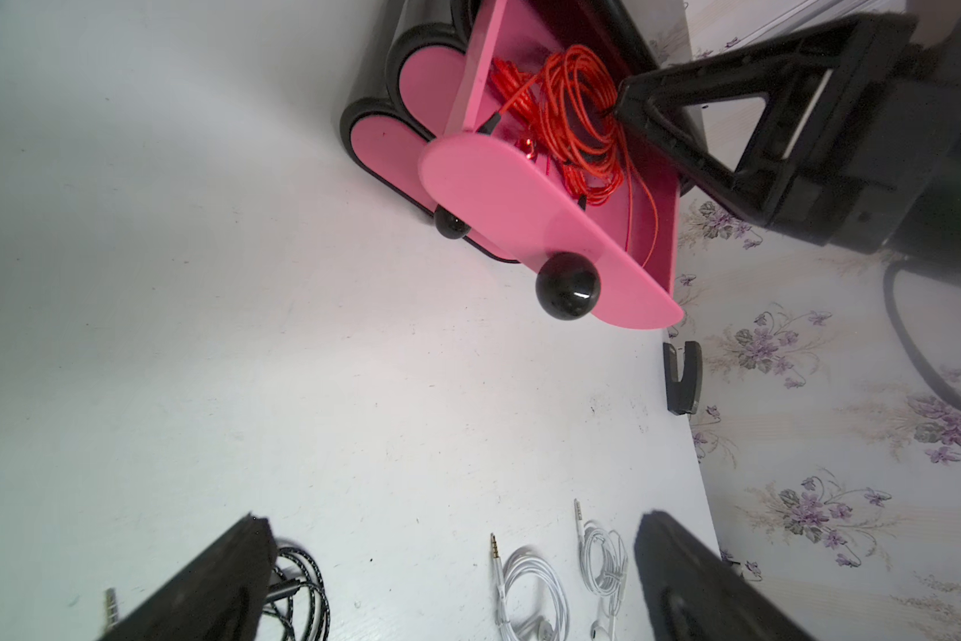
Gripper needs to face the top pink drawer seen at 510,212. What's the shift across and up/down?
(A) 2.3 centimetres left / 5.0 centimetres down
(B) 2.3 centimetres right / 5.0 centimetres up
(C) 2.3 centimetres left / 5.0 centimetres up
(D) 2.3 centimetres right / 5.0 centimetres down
(B) 2.3 centimetres right / 5.0 centimetres up
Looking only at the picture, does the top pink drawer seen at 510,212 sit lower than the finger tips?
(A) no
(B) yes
(A) no
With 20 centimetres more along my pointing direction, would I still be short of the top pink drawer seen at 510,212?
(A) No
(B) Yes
(A) No
